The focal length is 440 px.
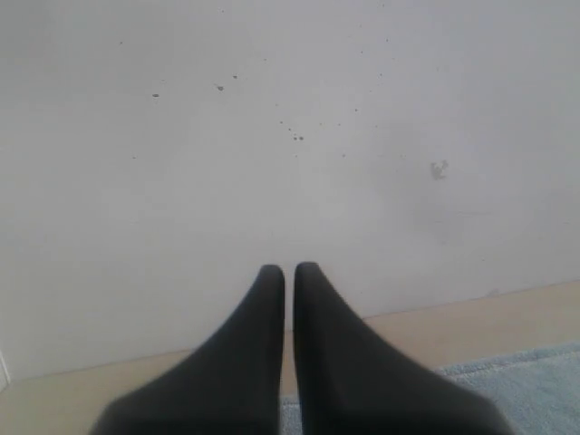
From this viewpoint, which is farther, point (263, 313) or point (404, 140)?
point (404, 140)

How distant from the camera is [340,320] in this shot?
0.279ft

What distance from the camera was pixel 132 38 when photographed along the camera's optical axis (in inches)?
24.37

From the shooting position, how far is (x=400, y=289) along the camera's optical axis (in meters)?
0.768

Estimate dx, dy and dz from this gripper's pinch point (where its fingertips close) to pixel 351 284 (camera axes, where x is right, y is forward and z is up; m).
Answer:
(0.105, 0.636, -0.115)

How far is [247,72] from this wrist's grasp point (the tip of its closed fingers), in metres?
0.565

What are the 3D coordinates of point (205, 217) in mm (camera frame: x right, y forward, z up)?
(-129, 694, -31)

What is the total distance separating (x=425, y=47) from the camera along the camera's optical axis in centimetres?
65.4

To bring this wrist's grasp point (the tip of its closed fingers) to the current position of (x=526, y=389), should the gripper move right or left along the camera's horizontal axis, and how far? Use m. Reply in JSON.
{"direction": "right", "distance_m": 0.293}

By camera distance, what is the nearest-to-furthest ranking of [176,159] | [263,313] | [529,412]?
[263,313] → [529,412] → [176,159]

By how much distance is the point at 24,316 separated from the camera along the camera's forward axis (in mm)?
709

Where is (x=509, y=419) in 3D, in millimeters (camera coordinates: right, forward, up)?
(252, 513, -253)

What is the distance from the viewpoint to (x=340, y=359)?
70mm

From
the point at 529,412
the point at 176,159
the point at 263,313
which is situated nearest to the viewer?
the point at 263,313

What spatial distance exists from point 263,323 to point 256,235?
2.066 ft

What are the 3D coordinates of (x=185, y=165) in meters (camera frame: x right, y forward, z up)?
(-0.154, 0.669, 0.048)

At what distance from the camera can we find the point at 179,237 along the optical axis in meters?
0.698

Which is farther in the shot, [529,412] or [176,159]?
[176,159]

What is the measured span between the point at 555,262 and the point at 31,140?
86.7 cm

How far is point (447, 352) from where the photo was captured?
0.649m

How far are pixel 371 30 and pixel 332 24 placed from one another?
0.057 m

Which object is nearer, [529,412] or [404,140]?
[529,412]

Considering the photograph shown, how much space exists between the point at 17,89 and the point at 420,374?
0.706m

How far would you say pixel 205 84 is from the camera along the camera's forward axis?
0.641 metres

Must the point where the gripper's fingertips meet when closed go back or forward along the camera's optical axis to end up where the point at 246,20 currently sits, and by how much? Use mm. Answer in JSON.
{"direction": "forward", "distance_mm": 503}

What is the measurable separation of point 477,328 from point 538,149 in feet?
0.986

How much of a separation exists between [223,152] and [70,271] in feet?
0.992
